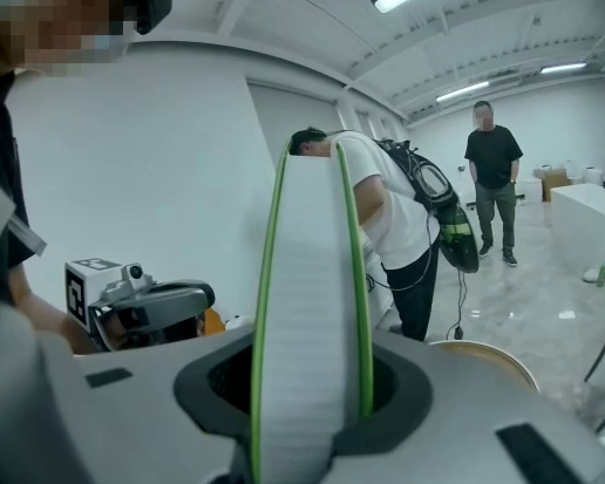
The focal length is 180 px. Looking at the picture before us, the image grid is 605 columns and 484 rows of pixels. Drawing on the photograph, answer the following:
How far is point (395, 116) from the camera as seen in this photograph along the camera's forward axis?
3358mm

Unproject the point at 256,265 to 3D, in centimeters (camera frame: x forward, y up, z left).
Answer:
(115.8, -15.7, 30.9)

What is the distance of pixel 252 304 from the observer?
1.121m

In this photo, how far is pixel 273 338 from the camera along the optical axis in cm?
6.5

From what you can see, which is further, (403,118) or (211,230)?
(403,118)

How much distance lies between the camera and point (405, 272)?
74.1cm

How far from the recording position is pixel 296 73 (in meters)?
1.491

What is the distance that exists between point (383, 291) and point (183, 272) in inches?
53.40

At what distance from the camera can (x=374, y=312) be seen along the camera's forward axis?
1.181m

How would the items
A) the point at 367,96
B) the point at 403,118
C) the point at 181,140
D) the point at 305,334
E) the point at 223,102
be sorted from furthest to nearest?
the point at 403,118 > the point at 367,96 > the point at 223,102 > the point at 181,140 > the point at 305,334

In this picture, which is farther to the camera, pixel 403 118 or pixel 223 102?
pixel 403 118

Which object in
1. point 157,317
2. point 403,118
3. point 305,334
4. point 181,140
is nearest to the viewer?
point 305,334

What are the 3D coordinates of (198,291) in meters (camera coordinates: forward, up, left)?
(0.156, -0.048, 0.101)

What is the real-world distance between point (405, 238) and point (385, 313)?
89.7cm

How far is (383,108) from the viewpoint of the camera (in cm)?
289.9

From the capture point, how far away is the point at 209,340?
72mm

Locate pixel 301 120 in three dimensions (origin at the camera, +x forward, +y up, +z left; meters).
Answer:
(1.754, 1.374, 0.014)

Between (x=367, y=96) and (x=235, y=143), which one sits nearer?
(x=235, y=143)

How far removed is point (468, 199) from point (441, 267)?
11.108 feet

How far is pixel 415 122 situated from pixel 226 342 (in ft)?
17.983

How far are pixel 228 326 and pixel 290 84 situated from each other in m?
2.338

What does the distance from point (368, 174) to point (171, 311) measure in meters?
0.636

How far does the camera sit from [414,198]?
0.679 metres
